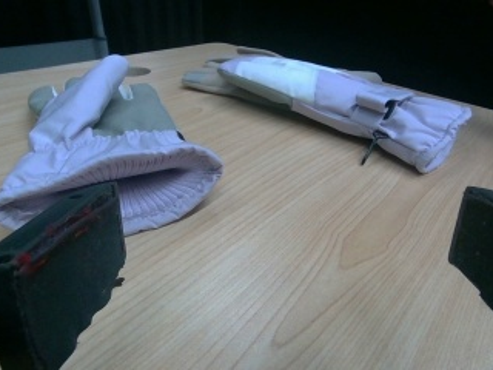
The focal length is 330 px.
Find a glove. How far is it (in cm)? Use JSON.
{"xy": [410, 122], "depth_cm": 26.5}
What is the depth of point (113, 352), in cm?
13.0
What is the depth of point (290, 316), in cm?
14.9
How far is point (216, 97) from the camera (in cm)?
38.6
